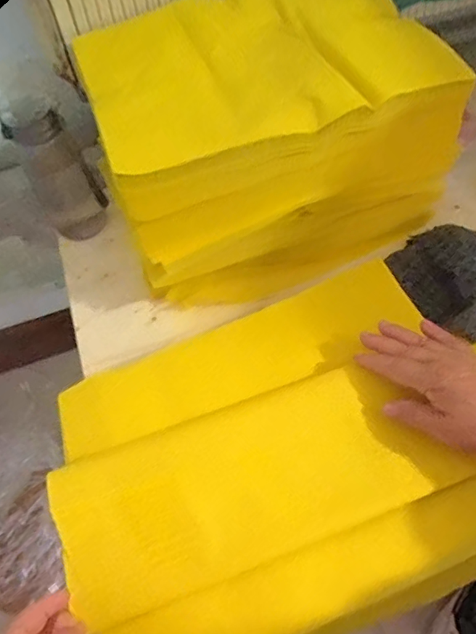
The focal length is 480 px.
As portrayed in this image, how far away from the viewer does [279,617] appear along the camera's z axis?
331 mm

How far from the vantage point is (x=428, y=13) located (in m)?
0.74

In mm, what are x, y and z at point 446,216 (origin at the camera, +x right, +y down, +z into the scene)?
(269, -129, 620)

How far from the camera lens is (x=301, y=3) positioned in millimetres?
557

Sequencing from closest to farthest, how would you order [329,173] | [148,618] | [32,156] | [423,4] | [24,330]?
[148,618] < [329,173] < [32,156] < [423,4] < [24,330]

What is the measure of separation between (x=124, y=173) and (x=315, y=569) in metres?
0.35

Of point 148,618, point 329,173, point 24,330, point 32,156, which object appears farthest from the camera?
point 24,330

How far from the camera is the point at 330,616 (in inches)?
13.13

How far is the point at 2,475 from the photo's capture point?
88.6cm

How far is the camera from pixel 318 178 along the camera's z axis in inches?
19.56

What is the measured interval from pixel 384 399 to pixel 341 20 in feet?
1.34

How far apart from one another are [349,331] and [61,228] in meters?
0.43

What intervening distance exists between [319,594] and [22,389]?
0.85m

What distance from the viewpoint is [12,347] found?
1.03 m

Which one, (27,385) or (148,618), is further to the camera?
(27,385)

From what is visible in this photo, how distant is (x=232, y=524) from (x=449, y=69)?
17.68 inches

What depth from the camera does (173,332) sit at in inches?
22.68

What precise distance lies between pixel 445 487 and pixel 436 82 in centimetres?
35.4

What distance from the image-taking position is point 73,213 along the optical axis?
25.97 inches

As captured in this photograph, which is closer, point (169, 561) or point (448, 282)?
point (169, 561)

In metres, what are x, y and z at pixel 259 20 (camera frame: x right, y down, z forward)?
(0.024, -0.331, 0.553)

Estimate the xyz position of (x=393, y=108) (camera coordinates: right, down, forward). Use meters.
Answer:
(0.144, -0.193, 0.452)

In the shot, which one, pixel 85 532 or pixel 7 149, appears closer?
pixel 85 532
